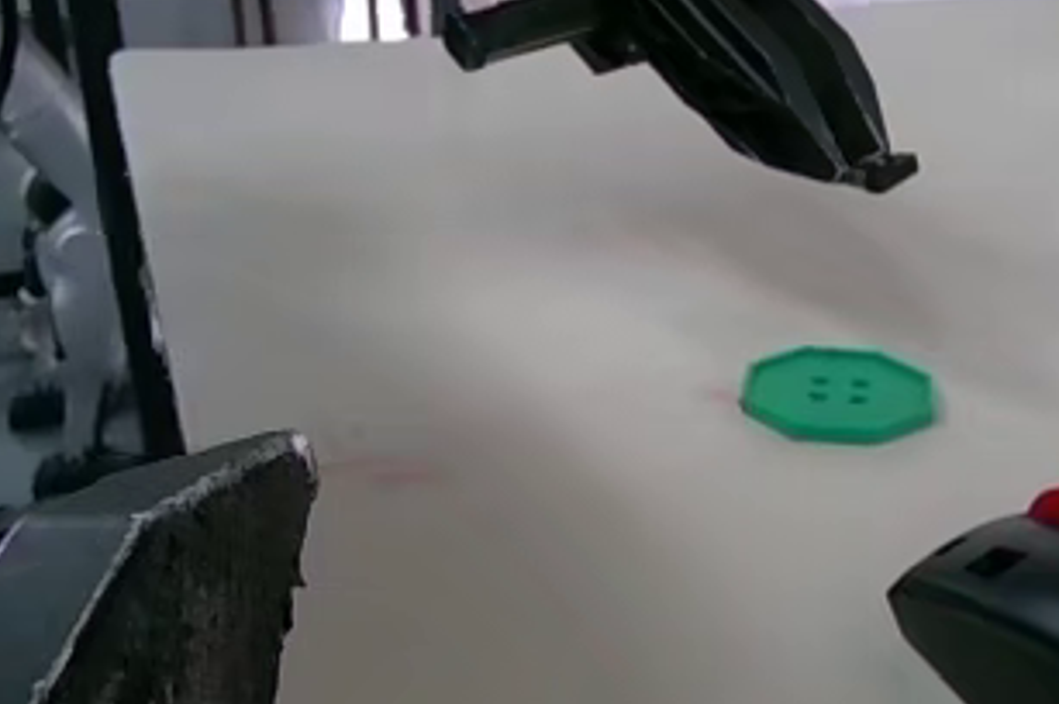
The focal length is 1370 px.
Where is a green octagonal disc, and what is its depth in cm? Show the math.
Location: (843, 398)
Edges: (743, 396), (933, 396)
Apparent size = 933 − 743 = 190 px
Real size ≈ 4.6 cm
Distance from the camera = focal length × real size / apparent size = 1370 × 4.6 / 190 = 33.2 cm
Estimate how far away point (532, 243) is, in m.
0.44
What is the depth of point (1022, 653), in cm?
20.7
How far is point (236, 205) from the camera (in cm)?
48.1
